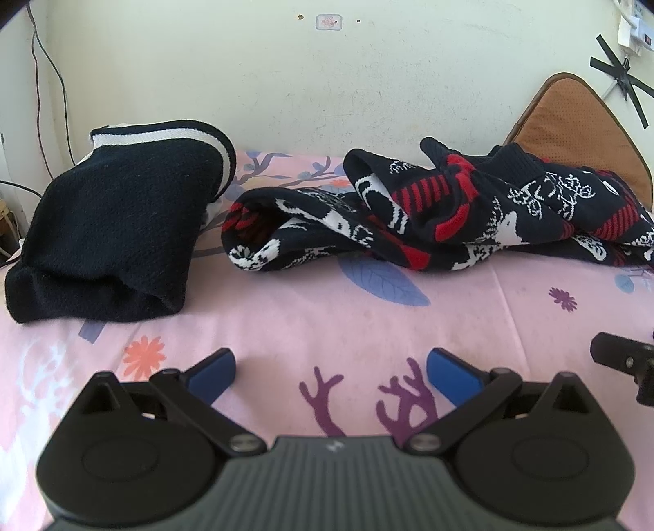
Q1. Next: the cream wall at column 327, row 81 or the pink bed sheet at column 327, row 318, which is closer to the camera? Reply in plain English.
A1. The nearer to the camera, of the cream wall at column 327, row 81 and the pink bed sheet at column 327, row 318, is the pink bed sheet.

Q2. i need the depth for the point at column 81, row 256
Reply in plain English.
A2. In this image, the depth of the point at column 81, row 256 is roughly 15.6 centimeters.

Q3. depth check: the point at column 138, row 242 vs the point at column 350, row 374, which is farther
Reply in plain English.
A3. Of the point at column 138, row 242 and the point at column 350, row 374, the one with the larger depth is the point at column 138, row 242.

